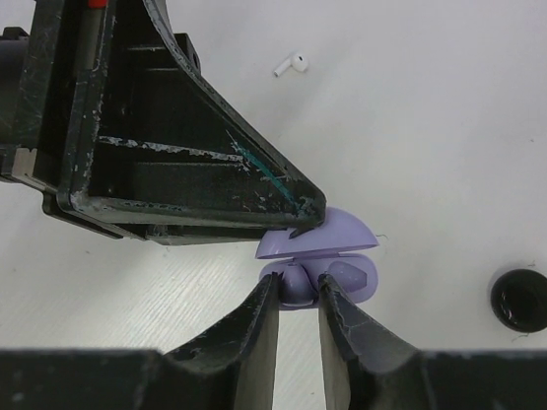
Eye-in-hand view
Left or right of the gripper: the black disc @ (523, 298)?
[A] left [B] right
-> B
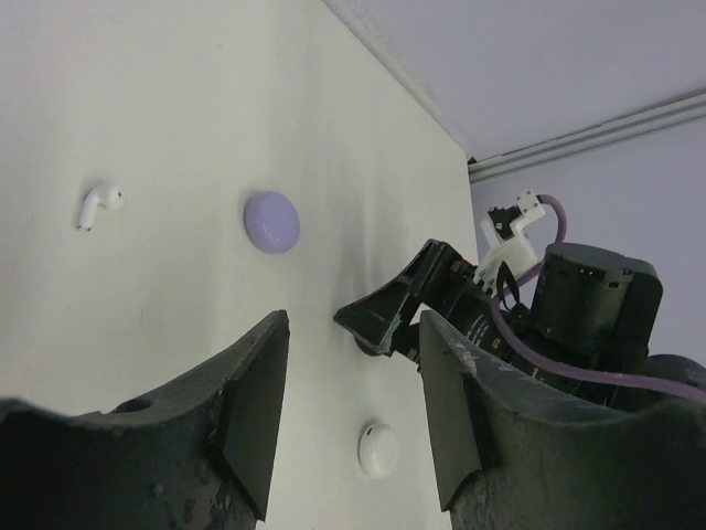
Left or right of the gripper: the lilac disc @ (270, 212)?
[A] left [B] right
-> A
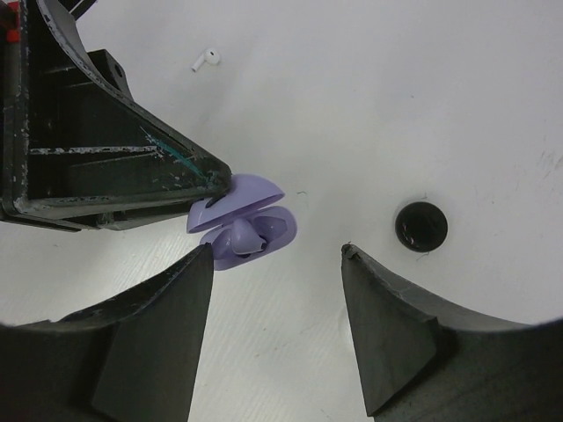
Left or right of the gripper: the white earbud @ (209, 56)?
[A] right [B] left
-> B
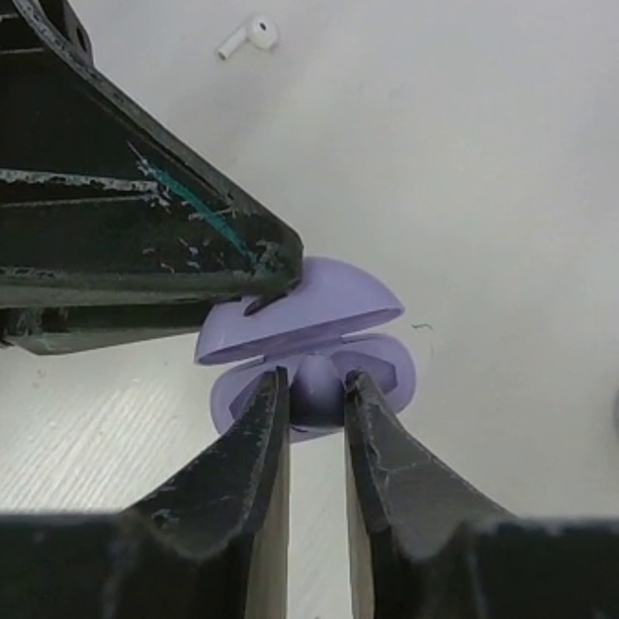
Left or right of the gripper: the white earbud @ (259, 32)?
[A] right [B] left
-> B
